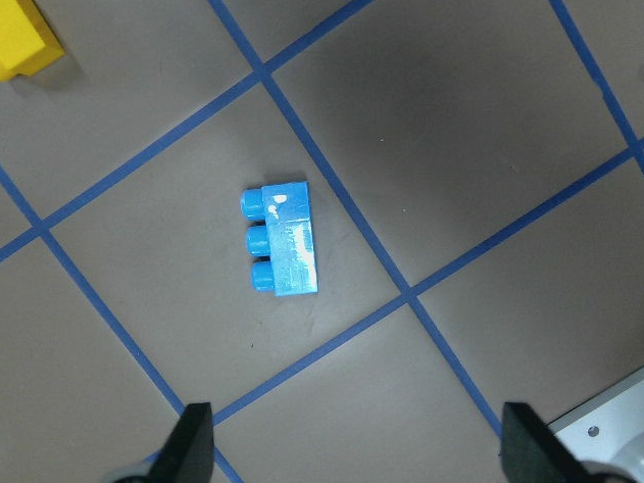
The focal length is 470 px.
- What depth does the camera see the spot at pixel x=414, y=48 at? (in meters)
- About 0.403 m
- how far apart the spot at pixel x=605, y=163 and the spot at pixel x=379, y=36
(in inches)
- About 9.1 in
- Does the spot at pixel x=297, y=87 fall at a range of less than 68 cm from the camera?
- Yes
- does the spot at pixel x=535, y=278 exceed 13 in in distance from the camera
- Yes
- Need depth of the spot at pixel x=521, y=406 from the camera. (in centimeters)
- About 13.9 cm
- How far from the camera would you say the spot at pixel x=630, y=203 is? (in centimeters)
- About 42.7 cm
